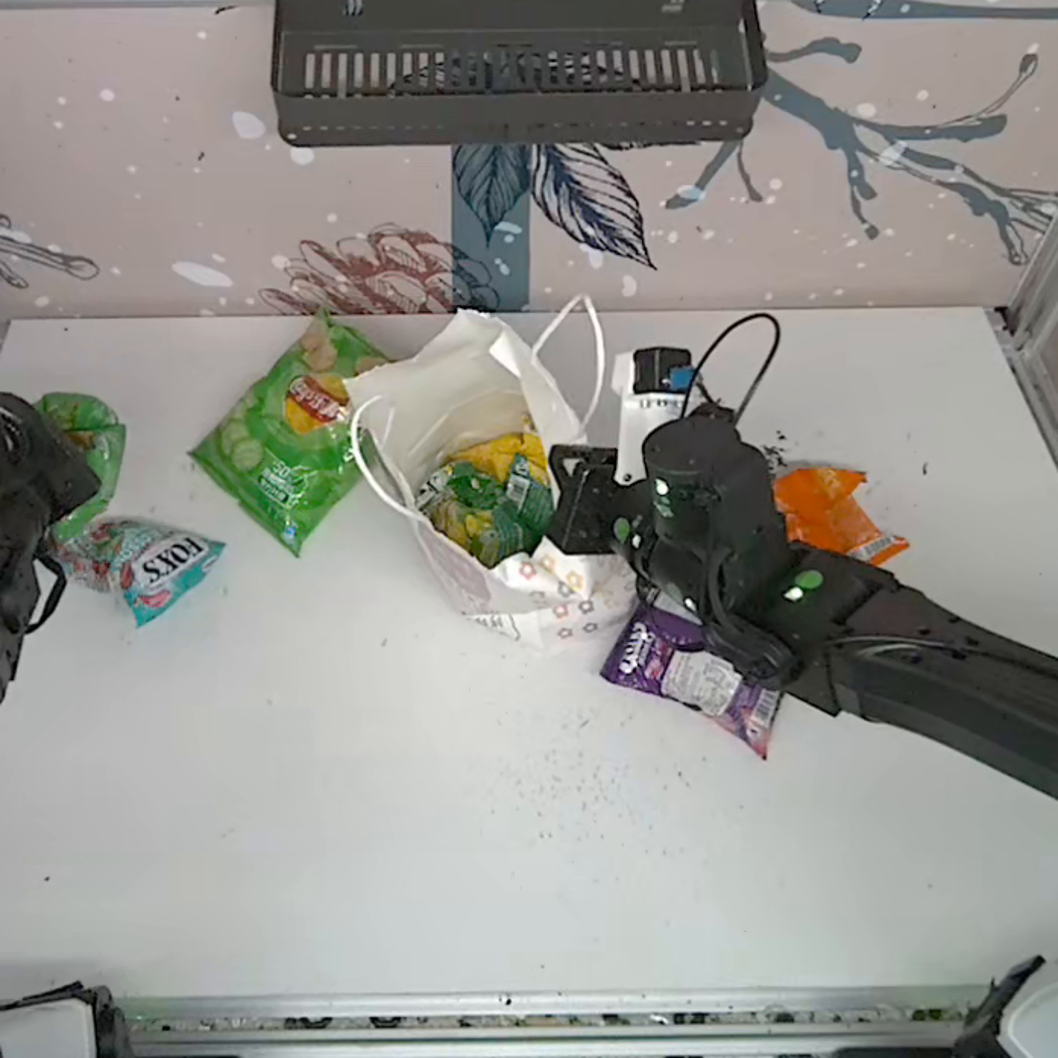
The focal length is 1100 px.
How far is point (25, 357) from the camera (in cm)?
120.8
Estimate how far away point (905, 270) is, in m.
1.220
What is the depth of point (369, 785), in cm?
90.1
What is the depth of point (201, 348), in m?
1.241
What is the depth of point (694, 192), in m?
1.157
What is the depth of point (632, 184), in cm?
114.9
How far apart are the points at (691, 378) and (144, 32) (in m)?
0.621
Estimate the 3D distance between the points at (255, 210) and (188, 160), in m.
0.087
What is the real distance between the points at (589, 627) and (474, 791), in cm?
17.1
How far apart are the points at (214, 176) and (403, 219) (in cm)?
20.0
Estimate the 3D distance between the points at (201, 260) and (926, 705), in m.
0.888
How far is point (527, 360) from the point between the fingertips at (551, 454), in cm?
7.3
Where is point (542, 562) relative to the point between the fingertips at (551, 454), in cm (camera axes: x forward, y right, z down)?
-2.4, -0.9, 7.8
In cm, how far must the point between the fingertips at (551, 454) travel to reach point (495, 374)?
8.6
